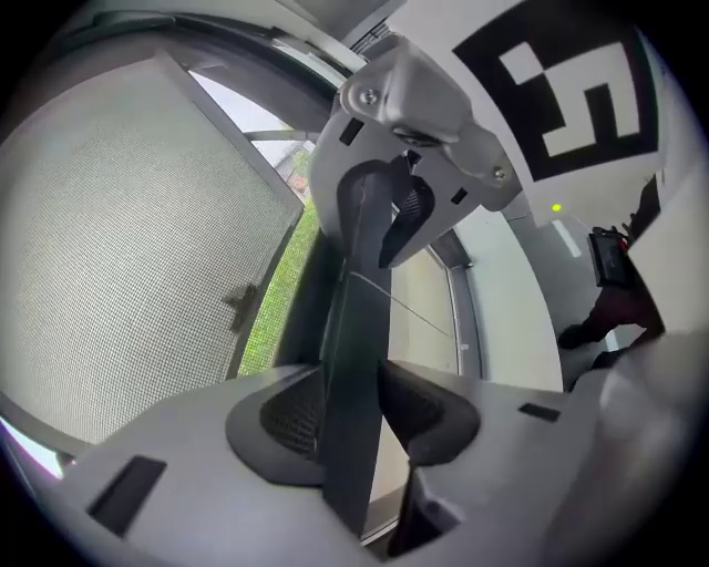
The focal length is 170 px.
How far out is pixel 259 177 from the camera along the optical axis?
43.5 centimetres

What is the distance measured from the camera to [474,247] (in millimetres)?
741

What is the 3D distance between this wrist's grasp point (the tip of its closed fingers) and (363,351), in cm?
3.6

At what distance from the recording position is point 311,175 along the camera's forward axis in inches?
3.47

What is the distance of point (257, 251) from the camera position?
1.346 feet

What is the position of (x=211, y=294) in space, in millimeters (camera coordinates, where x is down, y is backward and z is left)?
(26, -296, 303)

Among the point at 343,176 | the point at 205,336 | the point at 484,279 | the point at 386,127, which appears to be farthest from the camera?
the point at 484,279

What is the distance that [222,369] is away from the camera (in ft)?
0.91

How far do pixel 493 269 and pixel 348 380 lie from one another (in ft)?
2.72

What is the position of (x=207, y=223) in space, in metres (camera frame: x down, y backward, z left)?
(-0.135, -0.301, 0.331)

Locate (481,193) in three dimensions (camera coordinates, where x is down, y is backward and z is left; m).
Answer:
(-0.052, -0.076, -0.075)

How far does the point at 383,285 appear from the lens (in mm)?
177

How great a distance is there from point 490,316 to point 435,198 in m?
0.73

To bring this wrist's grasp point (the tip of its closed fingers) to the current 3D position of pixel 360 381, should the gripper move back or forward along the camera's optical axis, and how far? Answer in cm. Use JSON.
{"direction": "forward", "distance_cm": 2.5}

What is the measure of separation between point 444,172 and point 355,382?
0.541 feet

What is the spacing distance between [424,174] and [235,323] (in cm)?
41.1

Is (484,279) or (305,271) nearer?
(305,271)

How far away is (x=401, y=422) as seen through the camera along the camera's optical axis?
8.8 cm

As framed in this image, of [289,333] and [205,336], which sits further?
[205,336]

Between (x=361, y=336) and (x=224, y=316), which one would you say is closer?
(x=361, y=336)

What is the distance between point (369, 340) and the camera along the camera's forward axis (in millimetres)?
150

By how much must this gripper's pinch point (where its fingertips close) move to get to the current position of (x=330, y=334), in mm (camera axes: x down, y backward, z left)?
(-11, -21, 25)

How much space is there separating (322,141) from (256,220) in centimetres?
44.1

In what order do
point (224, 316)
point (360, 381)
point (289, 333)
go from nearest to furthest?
point (289, 333)
point (360, 381)
point (224, 316)

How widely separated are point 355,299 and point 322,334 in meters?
0.04

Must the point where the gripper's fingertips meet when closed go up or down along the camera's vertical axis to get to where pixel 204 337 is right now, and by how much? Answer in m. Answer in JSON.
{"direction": "down", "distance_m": 0.061}

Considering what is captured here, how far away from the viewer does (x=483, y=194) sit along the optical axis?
76 millimetres
